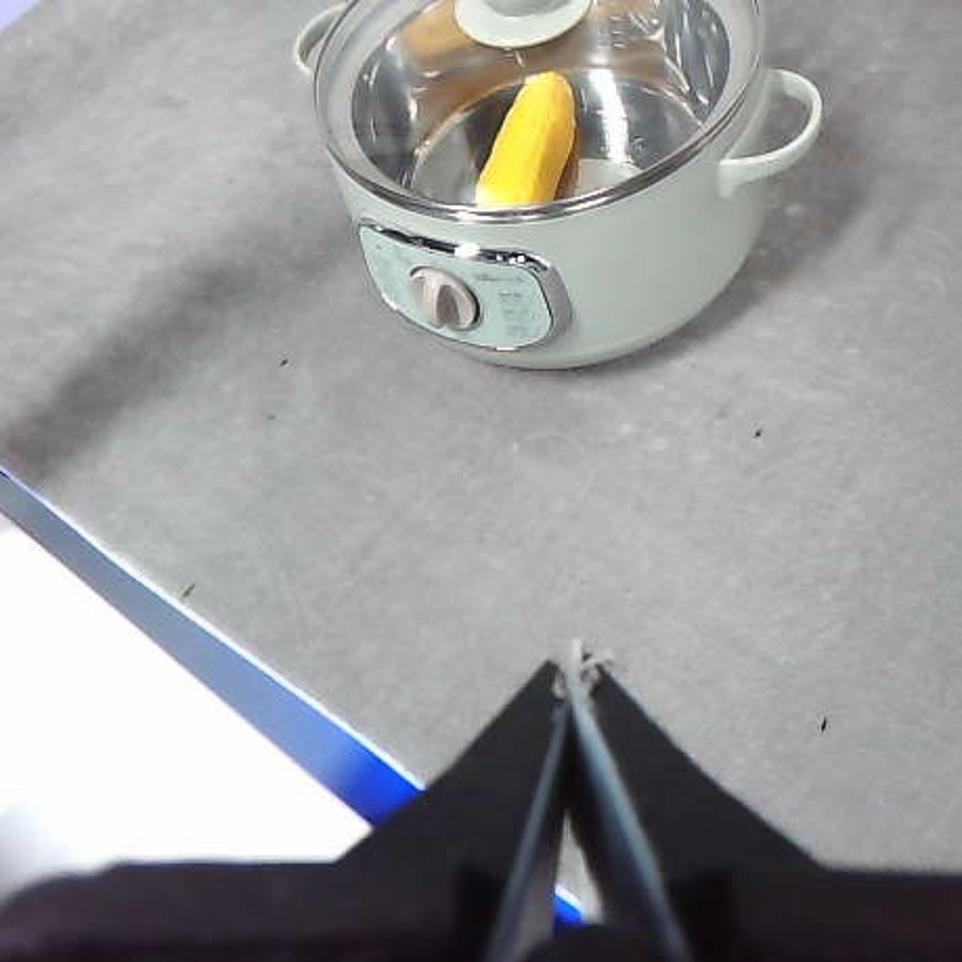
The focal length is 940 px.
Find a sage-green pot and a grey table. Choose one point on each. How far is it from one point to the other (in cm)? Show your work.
Sage-green pot: pixel (606, 260), depth ~ 46.9 cm
Grey table: pixel (900, 527), depth ~ 48.6 cm
Offset across the image ~ 20.1 cm
Depth offset = 48.6 - 46.9 = 1.7 cm
Straight-line distance = sqrt(offset across the image**2 + depth offset**2) = sqrt(20.1**2 + 1.7**2) = 20.2 cm
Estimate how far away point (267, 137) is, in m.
0.69
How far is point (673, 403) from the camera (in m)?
0.54
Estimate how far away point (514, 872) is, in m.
0.08
